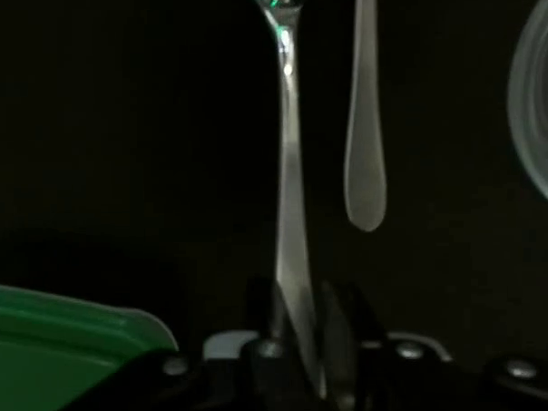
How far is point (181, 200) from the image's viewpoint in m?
0.232

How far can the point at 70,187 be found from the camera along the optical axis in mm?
226

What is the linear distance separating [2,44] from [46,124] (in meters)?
0.029

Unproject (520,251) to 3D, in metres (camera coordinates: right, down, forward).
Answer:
(0.085, 0.017, 0.250)

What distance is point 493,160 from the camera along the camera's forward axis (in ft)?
0.785

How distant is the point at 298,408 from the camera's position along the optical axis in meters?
0.101

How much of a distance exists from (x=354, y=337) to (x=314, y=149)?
102 mm

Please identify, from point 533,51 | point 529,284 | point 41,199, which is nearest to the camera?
point 533,51

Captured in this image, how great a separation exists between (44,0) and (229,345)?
135 millimetres

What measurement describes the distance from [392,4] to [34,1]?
0.113 m

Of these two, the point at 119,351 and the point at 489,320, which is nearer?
the point at 119,351

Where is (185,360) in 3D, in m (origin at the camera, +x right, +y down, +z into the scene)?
(-0.016, 0.028, 0.118)

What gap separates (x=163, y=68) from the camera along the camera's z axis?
0.719ft

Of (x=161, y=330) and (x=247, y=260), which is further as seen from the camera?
(x=247, y=260)

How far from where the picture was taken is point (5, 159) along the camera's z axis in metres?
0.221

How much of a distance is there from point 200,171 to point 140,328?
5.8cm

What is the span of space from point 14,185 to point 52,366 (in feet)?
0.213

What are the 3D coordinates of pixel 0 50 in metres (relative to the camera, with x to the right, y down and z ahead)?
(-0.090, -0.051, 0.212)

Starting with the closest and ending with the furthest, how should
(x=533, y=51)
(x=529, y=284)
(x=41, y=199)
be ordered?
(x=533, y=51)
(x=41, y=199)
(x=529, y=284)

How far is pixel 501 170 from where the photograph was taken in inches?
9.47

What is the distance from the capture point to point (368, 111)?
23.0cm

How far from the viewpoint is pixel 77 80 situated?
21.7cm

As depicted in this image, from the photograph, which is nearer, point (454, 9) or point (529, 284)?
point (454, 9)
